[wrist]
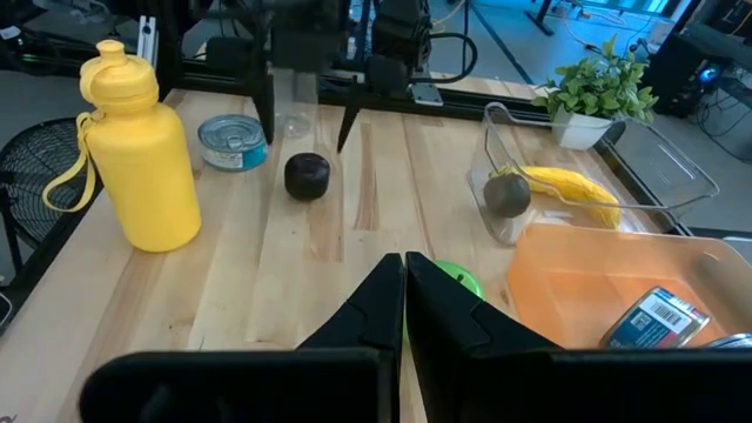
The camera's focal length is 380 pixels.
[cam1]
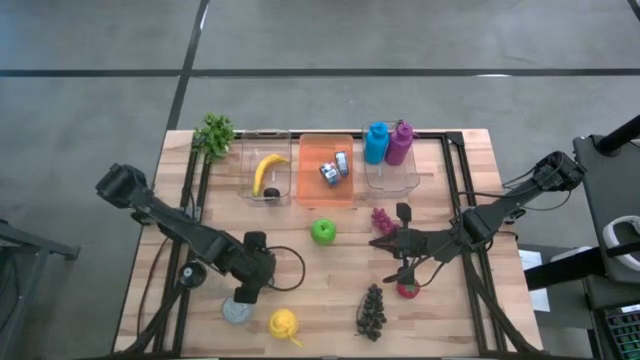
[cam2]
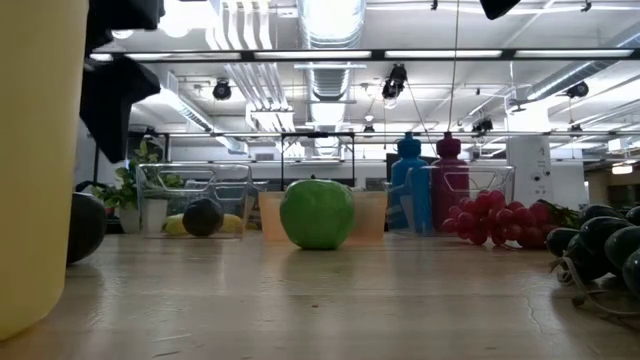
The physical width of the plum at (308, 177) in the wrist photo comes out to 51 millimeters.
